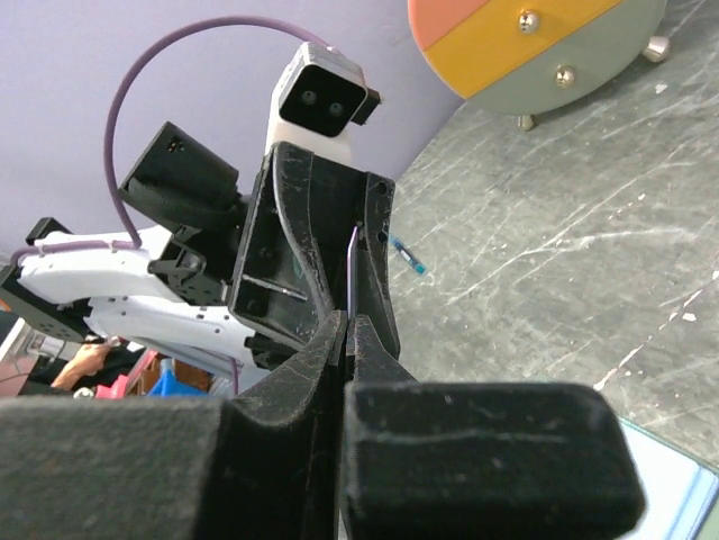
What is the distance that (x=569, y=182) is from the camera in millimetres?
477

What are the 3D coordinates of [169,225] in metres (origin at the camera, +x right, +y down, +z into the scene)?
(-0.151, -0.031, 0.334)

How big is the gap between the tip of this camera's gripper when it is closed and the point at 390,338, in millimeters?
70

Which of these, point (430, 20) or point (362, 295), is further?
point (430, 20)

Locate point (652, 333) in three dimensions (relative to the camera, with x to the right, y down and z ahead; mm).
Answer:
(220, 51, 338)

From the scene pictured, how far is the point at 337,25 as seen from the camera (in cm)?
65.0

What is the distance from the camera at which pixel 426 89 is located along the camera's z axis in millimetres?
732

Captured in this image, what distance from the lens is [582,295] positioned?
0.399 m

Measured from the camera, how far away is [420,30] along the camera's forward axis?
479 mm

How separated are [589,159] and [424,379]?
11.79 inches

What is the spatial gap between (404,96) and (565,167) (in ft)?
1.084

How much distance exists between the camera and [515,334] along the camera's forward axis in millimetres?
433

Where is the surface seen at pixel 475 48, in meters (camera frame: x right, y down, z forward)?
(0.118, -0.238, 0.480)

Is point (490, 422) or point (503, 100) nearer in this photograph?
point (490, 422)

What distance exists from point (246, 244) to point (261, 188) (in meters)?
0.032

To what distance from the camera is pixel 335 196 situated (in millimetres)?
256

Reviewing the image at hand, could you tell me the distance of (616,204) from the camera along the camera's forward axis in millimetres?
420

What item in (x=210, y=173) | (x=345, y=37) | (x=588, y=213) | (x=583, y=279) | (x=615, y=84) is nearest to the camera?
(x=210, y=173)

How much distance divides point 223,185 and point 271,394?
10.67 inches

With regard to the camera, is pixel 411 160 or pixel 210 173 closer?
pixel 210 173

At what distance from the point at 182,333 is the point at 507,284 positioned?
363 millimetres

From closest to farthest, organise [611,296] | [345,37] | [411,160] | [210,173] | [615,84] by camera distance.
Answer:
[210,173] < [611,296] < [615,84] < [345,37] < [411,160]

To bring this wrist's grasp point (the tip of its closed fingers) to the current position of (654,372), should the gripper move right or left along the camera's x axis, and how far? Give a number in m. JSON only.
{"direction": "right", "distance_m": 0.216}

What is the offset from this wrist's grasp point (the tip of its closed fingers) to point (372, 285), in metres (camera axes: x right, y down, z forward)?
(0.005, -0.007, 0.082)

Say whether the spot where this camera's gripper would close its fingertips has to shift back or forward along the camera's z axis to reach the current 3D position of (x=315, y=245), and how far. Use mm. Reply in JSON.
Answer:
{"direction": "forward", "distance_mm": 75}

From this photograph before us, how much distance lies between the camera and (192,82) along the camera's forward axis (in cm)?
62.5

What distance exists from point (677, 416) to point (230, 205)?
351 mm
